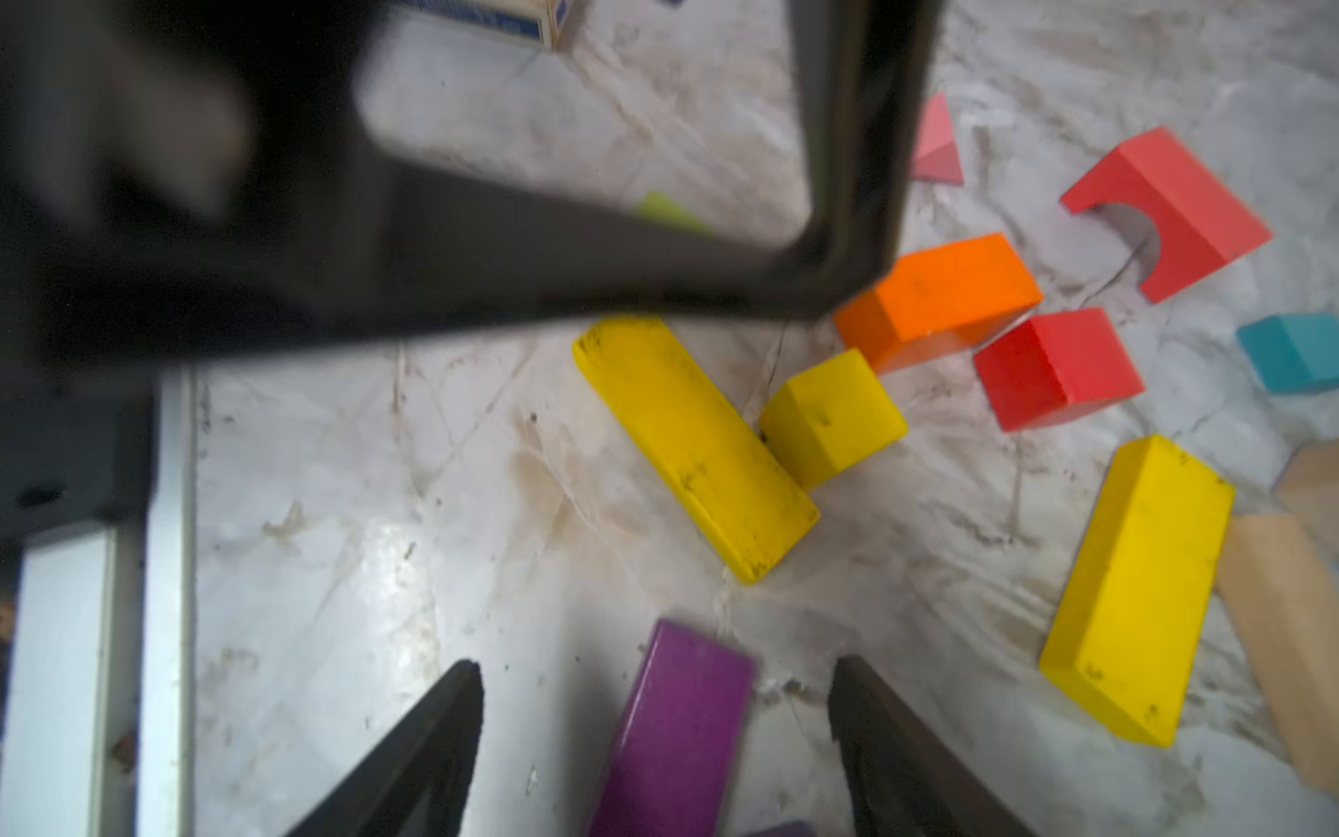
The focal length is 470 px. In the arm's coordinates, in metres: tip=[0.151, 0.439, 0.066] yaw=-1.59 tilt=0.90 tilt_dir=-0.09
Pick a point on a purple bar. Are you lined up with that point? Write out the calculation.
Purple bar: at (674, 731)
Spot straight below the gripper: (652, 675)
Gap right in the image ≈ 0.006 m
Gap up in the image ≈ -0.012 m
Image right, in the arm's axes = (cos(yaw), sin(yaw)) = (cos(-1.59), sin(-1.59)) = (-0.019, -1.000)
Image up, in the arm's axes = (-sin(yaw), cos(yaw)) = (1.000, -0.019)
Move = gap right × image right + gap up × image up = 0.006 × (-0.019, -1.000) + (-0.012) × (1.000, -0.019) = (-0.012, -0.006) m
Target = tip + move = (0.151, 0.439) + (-0.012, -0.006) = (0.139, 0.433) m
Distance to move = √((-0.012)² + (-0.006)²) = 0.013 m
Lined up (within 0.02 m)? 0.013 < 0.02, so yes
